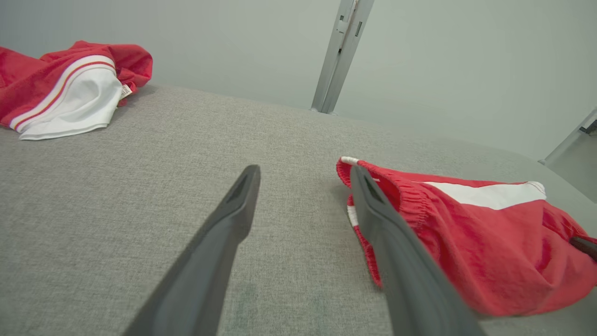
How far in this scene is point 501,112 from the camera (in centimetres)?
76.0

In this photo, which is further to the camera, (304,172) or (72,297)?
(304,172)

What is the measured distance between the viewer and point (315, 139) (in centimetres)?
32.0

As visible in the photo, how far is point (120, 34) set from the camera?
0.564 m

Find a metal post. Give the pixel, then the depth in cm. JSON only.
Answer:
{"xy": [340, 52], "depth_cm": 63.1}

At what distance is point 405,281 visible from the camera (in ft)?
0.197

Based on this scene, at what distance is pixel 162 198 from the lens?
192 millimetres

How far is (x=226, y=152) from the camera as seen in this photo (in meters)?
0.253

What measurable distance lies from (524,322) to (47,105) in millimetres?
509

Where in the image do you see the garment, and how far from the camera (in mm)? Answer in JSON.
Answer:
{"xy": [466, 233], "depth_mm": 183}

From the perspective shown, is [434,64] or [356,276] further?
[434,64]

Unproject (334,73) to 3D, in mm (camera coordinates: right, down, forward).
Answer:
(106, -252, 662)

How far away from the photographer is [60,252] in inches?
5.67

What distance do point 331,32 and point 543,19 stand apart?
596 mm

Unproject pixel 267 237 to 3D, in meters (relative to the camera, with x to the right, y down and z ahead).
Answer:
(-0.026, 0.063, 0.186)

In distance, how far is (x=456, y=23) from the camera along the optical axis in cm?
58.9

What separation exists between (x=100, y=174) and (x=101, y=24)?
592mm
